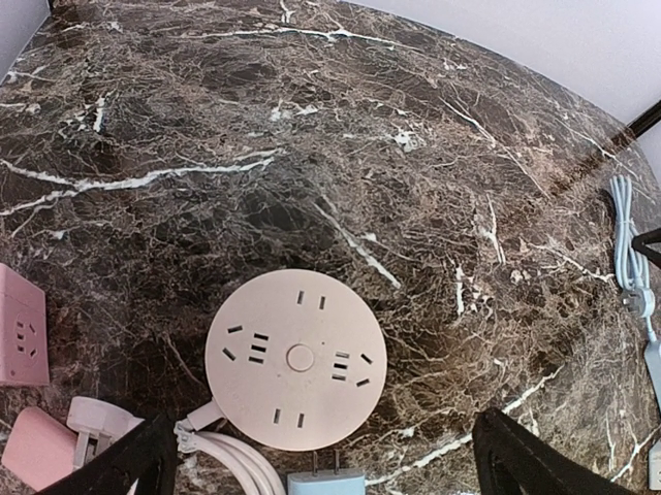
Q1. If something were placed exactly halfway between the round pink plastic socket hub and the square pink socket block near (x=21, y=338), would it appear to the right of the round pink plastic socket hub?
(A) no
(B) yes
A1. A

Q2. If this image were projected onto a see-through screen, is the square pink socket block near (x=21, y=338) on the left or right for viewers on the projector's side?
(A) left
(B) right
A2. A

